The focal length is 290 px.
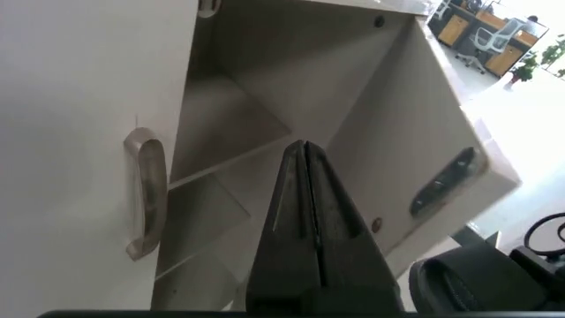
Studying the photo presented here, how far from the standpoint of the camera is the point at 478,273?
29.5 cm

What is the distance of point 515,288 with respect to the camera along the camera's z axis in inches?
11.31

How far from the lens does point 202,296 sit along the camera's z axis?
0.588 metres

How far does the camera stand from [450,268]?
11.83 inches

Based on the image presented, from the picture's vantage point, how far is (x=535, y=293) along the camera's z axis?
288mm
